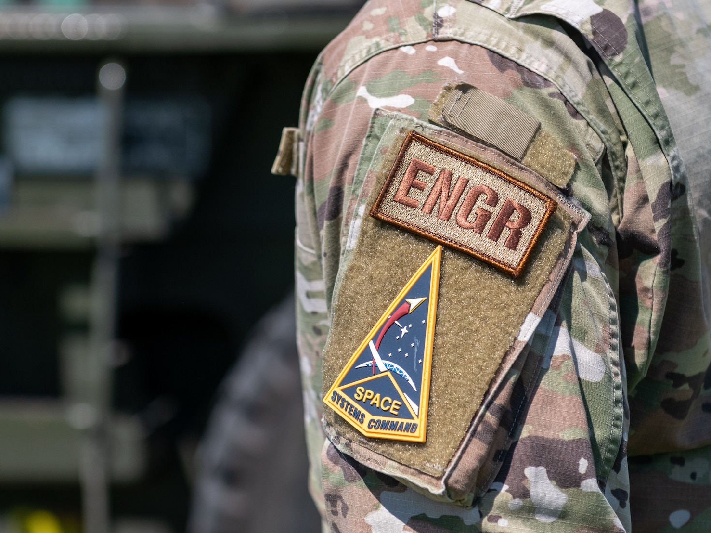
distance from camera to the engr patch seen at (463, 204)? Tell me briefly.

Approximately 68.8 centimeters.

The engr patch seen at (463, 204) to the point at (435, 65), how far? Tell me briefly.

Somewhere around 7.3 centimeters.

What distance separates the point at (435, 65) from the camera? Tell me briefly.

About 71.0 centimeters.

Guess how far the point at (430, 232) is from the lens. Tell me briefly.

Around 68.8 centimeters.

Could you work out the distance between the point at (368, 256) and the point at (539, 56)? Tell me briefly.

Roughly 12.7 centimeters.

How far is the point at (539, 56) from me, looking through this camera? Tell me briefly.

70.6 centimeters.

